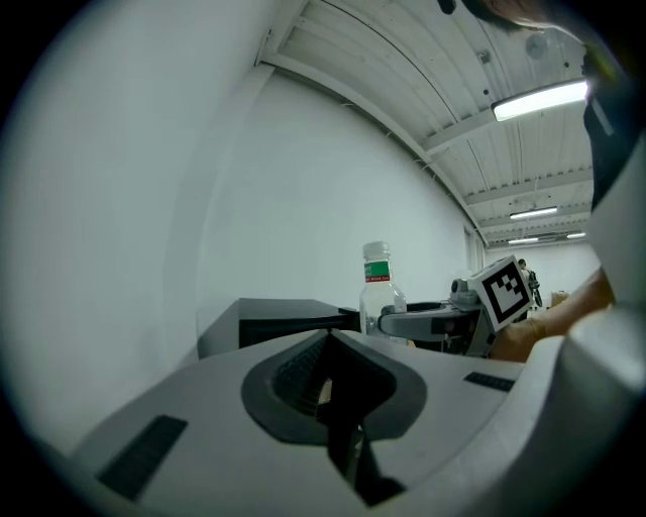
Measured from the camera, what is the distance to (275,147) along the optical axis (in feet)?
2.466

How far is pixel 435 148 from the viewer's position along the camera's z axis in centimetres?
139.6

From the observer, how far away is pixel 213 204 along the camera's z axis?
0.580 meters

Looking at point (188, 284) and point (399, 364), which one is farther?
point (188, 284)

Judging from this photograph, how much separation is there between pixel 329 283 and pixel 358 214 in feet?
1.715

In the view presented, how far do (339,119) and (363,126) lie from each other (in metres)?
0.311

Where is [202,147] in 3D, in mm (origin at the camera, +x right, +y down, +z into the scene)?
(-601, -525, 514)

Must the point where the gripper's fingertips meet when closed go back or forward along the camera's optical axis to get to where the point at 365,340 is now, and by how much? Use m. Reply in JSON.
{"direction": "back", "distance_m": 0.022}

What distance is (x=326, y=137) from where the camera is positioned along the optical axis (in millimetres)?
952

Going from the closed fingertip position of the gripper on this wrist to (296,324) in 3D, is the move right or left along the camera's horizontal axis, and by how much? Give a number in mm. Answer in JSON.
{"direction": "left", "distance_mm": 95}

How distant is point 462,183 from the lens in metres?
2.116

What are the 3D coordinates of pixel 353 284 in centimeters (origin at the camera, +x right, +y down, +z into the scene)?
(17.0, 17.8, 96.9)

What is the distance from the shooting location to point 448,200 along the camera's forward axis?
2.275m

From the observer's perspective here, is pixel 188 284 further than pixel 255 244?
No

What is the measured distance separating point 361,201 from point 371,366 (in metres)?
1.129

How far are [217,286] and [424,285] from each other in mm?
1786

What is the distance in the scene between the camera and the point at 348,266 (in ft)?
3.146

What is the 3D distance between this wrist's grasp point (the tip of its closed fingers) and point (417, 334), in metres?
0.110

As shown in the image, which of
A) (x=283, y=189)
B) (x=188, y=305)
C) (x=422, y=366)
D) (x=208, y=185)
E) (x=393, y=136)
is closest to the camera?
(x=422, y=366)

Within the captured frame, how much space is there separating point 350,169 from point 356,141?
346mm

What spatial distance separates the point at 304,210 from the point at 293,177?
209 mm

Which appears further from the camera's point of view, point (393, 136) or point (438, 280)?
point (438, 280)

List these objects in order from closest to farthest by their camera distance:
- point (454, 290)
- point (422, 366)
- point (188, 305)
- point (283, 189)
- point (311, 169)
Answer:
point (422, 366) → point (454, 290) → point (188, 305) → point (283, 189) → point (311, 169)

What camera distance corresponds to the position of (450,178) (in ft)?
6.769

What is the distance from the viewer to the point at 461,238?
253.1 cm

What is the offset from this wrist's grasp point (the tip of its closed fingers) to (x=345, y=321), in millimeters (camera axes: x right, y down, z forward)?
(54, 166, 381)

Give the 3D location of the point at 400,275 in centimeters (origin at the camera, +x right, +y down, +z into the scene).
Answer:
(62.9, 15.9, 124.2)
